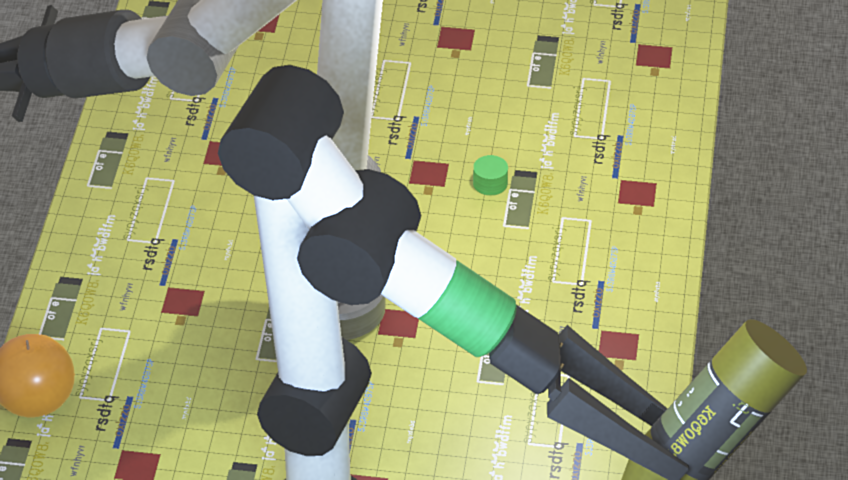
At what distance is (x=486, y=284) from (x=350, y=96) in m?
0.329

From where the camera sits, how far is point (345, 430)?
91.12 inches

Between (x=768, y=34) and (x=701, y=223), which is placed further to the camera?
(x=768, y=34)

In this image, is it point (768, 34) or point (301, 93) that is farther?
point (768, 34)

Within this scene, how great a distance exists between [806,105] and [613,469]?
159.5 centimetres

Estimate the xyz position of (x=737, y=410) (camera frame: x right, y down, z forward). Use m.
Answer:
(0.236, 0.128, 2.126)

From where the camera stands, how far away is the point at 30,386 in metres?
2.470

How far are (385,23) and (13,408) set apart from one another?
0.643 m

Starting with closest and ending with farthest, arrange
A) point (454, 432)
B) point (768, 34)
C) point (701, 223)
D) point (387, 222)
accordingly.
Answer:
point (387, 222), point (454, 432), point (701, 223), point (768, 34)

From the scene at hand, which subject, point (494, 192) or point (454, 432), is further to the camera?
point (494, 192)

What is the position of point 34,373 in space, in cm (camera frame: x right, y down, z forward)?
(-34.1, 11.7, 247.0)

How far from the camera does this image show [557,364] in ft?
6.950

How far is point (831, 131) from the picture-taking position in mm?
3936

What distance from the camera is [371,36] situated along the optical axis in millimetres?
2346

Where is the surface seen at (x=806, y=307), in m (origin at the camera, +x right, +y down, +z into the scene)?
(0.500, 0.088, 3.694)

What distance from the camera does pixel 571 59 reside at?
2.860m

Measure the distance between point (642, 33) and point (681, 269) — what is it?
34.0 cm

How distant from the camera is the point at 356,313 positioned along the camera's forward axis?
256.2 centimetres

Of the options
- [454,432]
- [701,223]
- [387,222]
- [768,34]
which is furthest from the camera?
[768,34]

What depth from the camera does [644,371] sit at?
2556 mm

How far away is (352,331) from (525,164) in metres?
0.288

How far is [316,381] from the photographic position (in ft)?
7.387

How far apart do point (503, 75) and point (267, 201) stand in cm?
76.0
